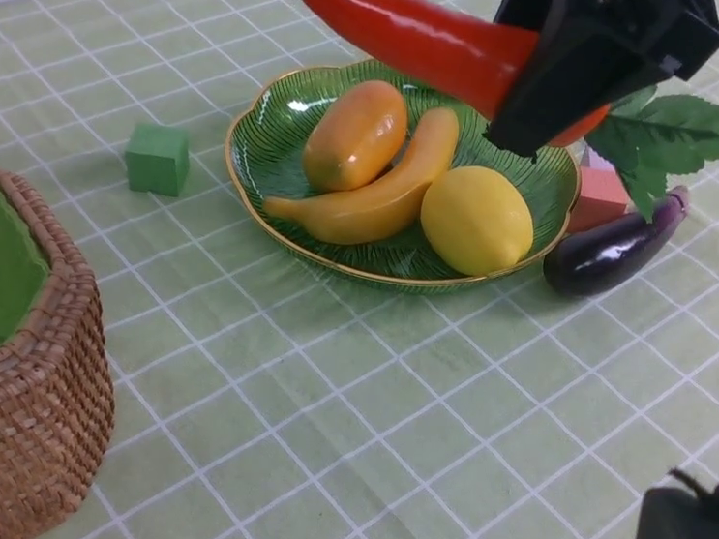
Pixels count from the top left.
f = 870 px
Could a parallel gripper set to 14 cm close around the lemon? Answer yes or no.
yes
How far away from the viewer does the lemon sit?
54.6 cm
